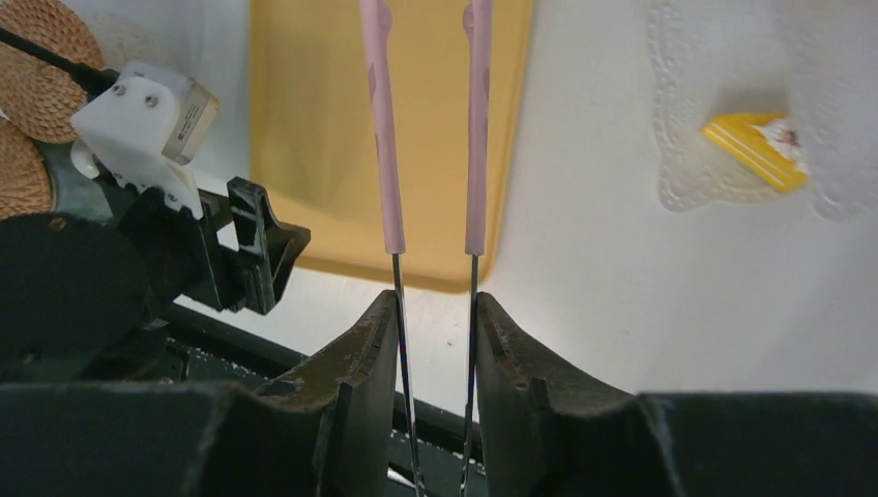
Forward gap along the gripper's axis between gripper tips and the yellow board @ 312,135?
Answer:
about 23.5 cm
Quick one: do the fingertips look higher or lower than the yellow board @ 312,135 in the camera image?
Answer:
lower
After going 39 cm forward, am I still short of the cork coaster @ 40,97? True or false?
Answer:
false
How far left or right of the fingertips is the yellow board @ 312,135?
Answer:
left by 11.0 cm
